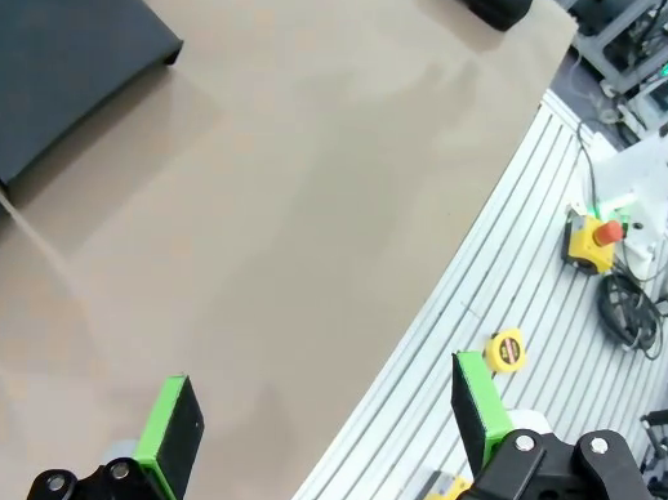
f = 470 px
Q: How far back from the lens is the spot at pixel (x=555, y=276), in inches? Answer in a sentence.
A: Along the camera's viewing axis, the spot at pixel (x=555, y=276) is 28.6 inches out.
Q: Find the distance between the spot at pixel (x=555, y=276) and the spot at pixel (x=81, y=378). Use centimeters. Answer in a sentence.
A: A string stretched from the spot at pixel (x=555, y=276) to the spot at pixel (x=81, y=378) would measure 69.8 centimeters.
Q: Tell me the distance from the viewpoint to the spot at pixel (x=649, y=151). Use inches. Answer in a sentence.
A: From the viewpoint of this photo, the spot at pixel (x=649, y=151) is 26.4 inches away.
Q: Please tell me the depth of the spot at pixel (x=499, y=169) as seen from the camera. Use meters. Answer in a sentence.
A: In camera coordinates, the spot at pixel (x=499, y=169) has a depth of 0.565 meters.
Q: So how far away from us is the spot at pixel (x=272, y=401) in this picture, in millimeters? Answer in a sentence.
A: The camera sees the spot at pixel (x=272, y=401) at a depth of 397 millimeters.
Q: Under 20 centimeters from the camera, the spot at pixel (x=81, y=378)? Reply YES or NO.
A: NO
